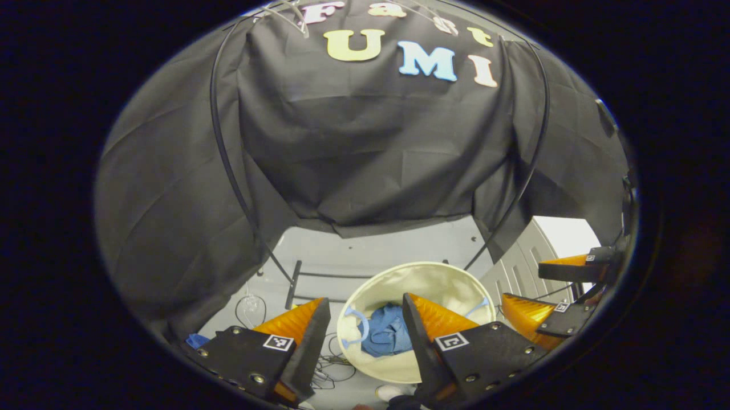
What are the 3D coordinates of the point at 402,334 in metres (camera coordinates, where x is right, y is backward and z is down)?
(0.123, -0.438, 0.461)

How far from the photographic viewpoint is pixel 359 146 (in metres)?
0.84

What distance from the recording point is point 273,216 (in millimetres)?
1045

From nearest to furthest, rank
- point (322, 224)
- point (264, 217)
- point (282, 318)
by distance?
point (282, 318) < point (264, 217) < point (322, 224)

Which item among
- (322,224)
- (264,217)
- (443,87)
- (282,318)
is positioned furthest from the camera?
(322,224)

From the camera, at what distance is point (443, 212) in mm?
1118

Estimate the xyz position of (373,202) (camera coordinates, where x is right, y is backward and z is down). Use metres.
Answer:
(0.054, -1.021, -0.032)

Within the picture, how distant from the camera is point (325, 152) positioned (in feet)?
2.79

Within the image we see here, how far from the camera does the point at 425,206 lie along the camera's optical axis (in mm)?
1088

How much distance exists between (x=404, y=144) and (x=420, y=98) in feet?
0.94

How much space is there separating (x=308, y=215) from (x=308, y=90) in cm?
83.6

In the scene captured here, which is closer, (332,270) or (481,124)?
(481,124)

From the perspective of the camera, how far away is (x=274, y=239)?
1.09m

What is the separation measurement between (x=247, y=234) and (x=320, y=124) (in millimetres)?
800

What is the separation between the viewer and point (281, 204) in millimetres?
1091

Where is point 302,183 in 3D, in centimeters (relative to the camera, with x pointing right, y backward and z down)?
(-34.2, -96.2, -15.0)

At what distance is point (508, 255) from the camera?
0.55 metres

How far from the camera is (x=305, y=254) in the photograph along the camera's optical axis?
3.546 ft

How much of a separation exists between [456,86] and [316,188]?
3.260 feet

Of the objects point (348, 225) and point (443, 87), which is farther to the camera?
point (348, 225)

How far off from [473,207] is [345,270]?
3.152 ft

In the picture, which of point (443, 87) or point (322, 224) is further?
point (322, 224)

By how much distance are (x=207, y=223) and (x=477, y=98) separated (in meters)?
1.57
